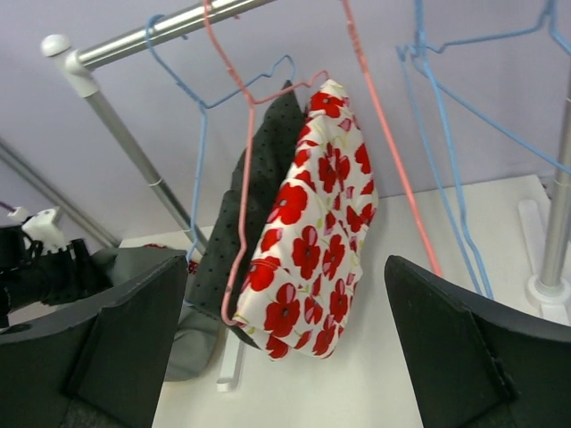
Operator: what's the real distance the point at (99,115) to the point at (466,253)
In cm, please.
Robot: 60.9 centimeters
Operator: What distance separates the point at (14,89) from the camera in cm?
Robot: 70.5 centimeters
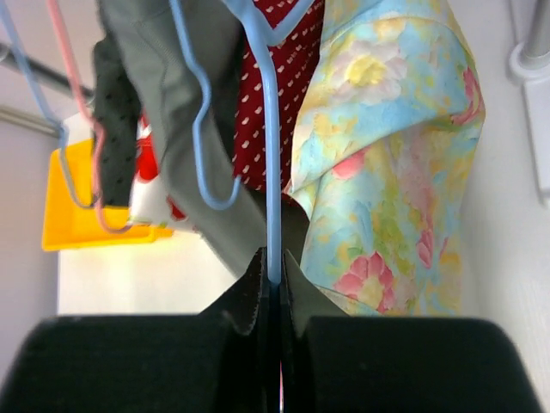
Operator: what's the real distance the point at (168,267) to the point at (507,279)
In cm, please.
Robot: 56.6 centimeters
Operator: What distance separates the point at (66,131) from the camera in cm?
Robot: 91.3 centimeters
